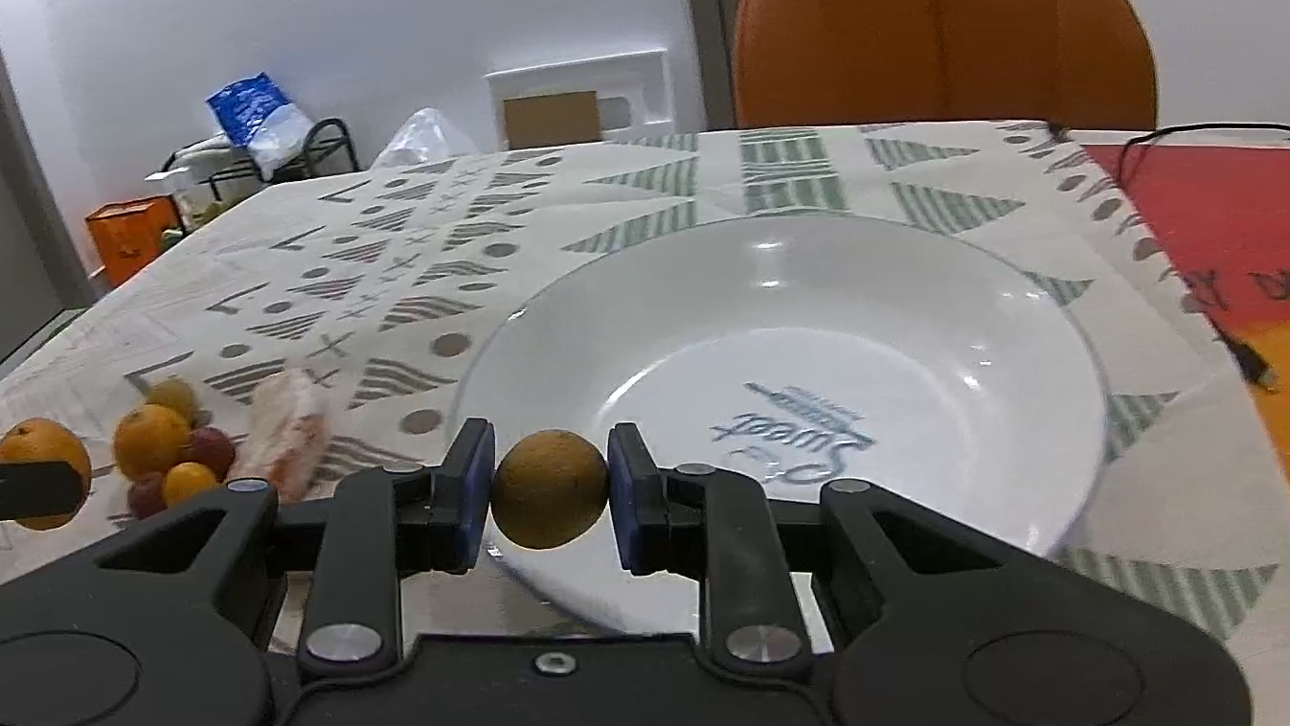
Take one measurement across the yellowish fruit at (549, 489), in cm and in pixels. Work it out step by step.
Real span ≈ 2.1 cm
Edges: (549, 430), (549, 548)
Apparent span = 548 − 430 = 118 px
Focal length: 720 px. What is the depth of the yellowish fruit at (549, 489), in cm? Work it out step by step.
Distance = focal length × real span ÷ apparent span = 720 × 2.1 ÷ 118 = 12.8 cm
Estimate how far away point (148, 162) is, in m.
2.27
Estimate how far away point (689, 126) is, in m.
1.73
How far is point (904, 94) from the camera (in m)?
0.66
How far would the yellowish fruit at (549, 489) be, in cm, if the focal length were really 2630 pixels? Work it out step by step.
Distance = focal length × real span ÷ apparent span = 2630 × 2.1 ÷ 118 = 46.8 cm
